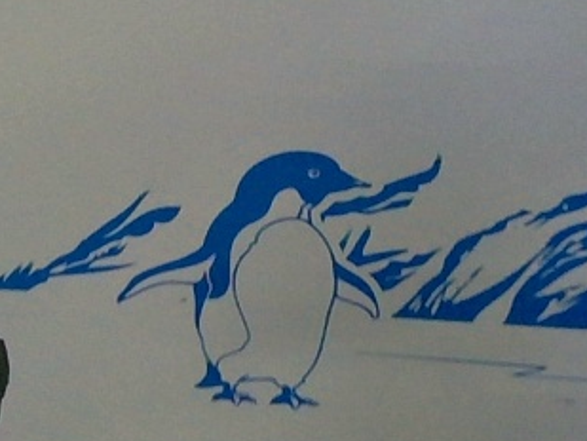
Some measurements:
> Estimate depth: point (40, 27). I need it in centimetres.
Roughly 23.5 centimetres from the viewpoint.
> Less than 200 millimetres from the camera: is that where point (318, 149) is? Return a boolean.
False
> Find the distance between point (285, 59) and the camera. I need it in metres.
It's about 0.241 metres away.
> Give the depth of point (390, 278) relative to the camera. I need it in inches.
I'd estimate 11.1 inches.
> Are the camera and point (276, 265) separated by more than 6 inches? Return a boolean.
True
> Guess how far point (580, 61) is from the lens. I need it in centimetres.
Estimated at 24.4 centimetres.
